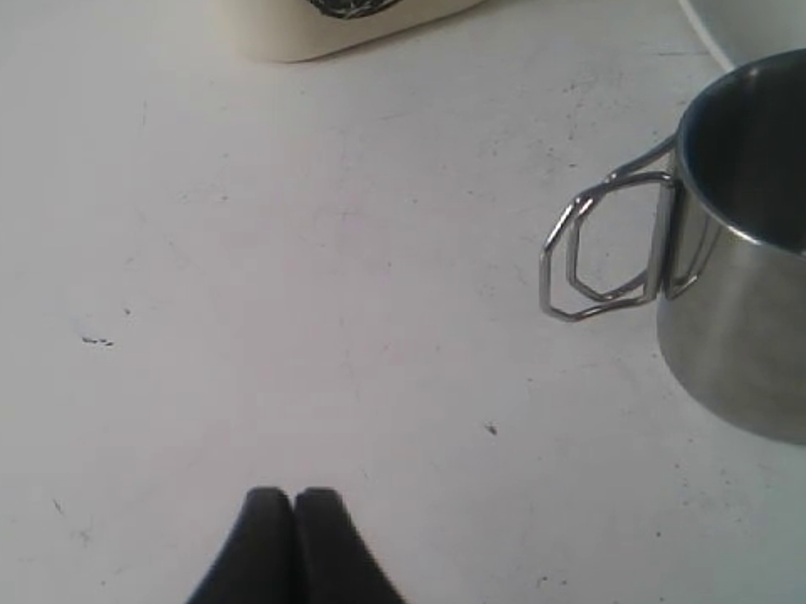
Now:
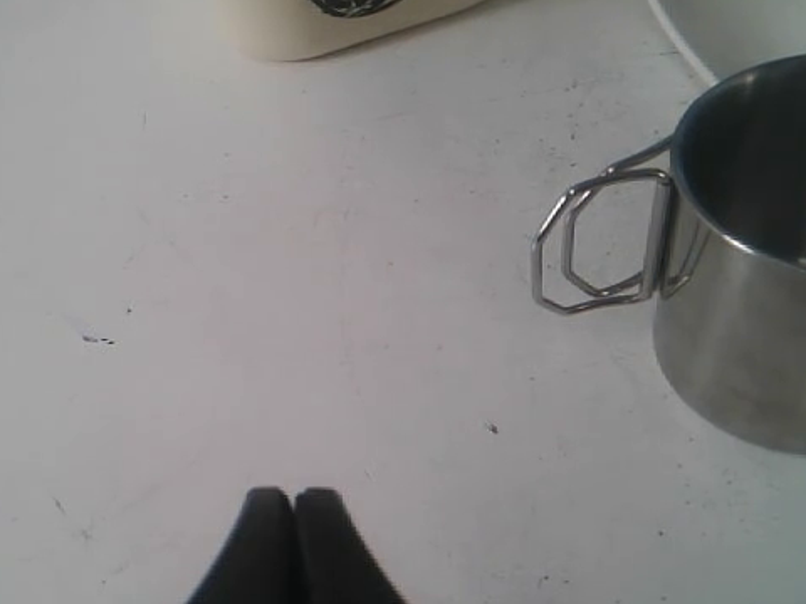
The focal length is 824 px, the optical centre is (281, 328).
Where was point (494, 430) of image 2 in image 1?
[493, 431]
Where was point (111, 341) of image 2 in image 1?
[110, 342]
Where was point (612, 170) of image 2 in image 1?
[615, 175]
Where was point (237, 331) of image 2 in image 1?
[236, 332]
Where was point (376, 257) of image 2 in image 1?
[376, 258]
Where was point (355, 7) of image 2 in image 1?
[354, 8]
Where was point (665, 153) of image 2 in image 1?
[668, 154]
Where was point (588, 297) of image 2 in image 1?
[593, 303]
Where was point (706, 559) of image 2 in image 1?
[706, 560]
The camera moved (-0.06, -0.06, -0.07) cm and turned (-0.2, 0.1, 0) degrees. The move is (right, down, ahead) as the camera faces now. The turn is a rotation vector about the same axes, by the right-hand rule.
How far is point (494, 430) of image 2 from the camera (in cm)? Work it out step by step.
Same point in image 1: (493, 431)
Lens distortion: small
Corrected for the turn = (493, 431) rotated by (0.2, -0.1, 0) degrees = (491, 428)
Shift in x = 491 - 494 = -3 px, too small to triangulate
Estimated depth ≈ 25.7 cm
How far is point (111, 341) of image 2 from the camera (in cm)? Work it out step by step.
Same point in image 1: (110, 342)
Lens distortion: small
Corrected for the turn = (110, 342) rotated by (0.2, -0.1, 0) degrees = (109, 339)
Shift in x = 109 - 111 = -2 px, too small to triangulate
Estimated depth ≈ 31.6 cm
